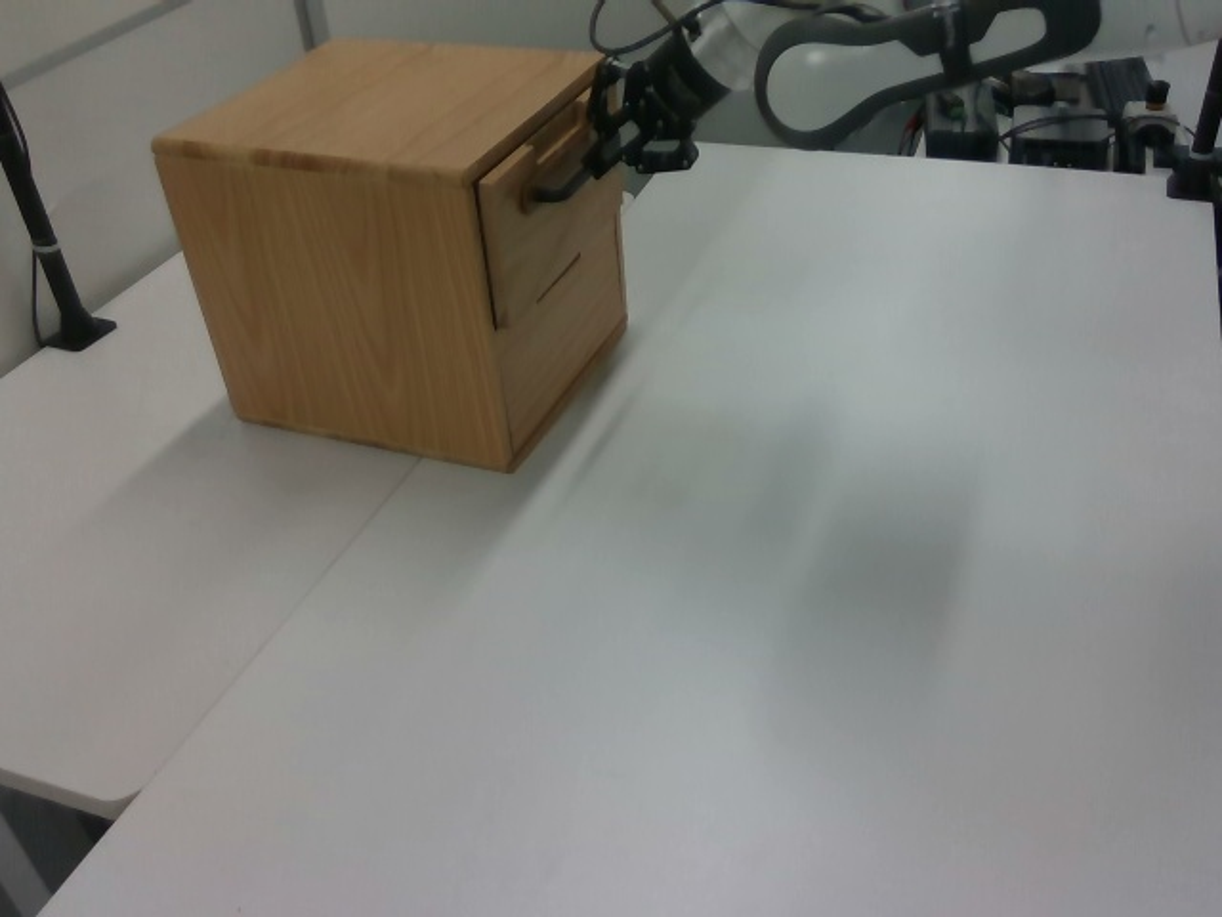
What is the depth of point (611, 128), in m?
1.140
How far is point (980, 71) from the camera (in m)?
0.868
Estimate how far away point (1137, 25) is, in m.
0.842
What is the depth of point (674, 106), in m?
1.075
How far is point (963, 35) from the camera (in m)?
0.859
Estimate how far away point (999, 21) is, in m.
0.847
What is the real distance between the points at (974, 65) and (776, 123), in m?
0.158
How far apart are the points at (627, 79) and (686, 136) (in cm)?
7.8
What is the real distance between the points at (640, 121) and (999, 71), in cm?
37.0
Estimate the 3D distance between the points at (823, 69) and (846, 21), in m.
0.061
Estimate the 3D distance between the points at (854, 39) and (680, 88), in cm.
21.1
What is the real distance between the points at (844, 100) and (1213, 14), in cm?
26.0
